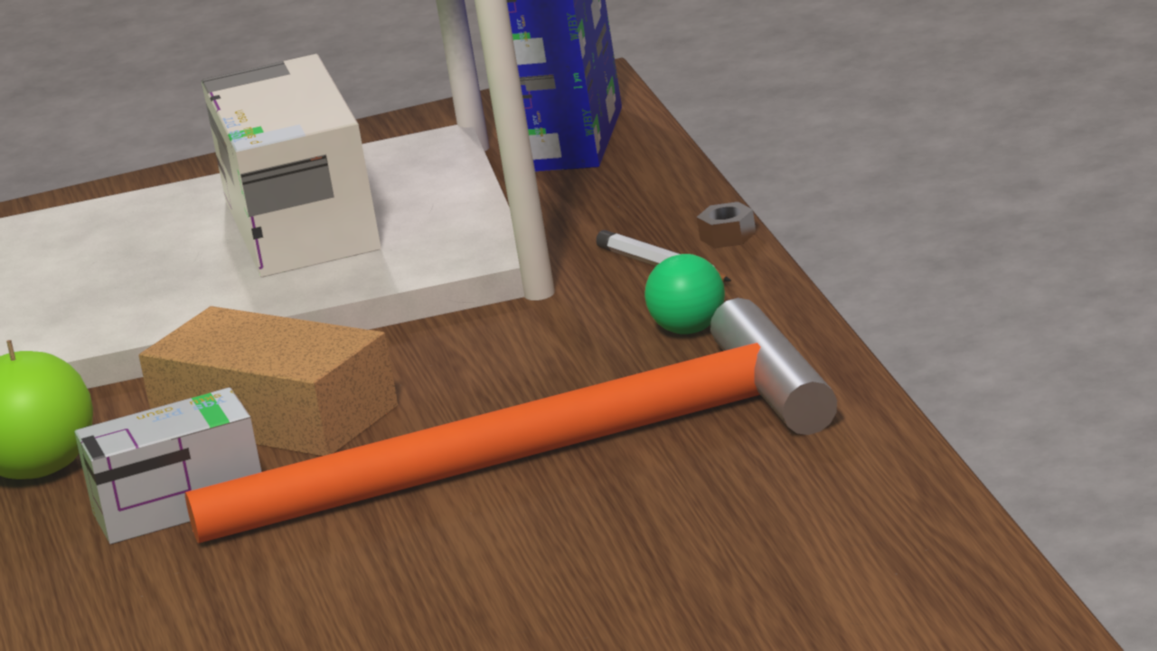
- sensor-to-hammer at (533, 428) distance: 6.1 feet
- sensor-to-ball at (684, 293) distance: 6.4 feet
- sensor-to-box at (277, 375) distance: 6.3 feet
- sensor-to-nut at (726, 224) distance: 6.8 feet
